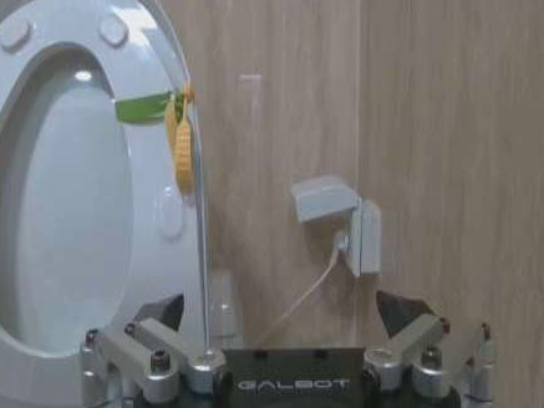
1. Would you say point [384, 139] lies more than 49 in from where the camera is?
no
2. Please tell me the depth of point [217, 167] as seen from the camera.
33.0 in
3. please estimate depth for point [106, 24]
21.2 in
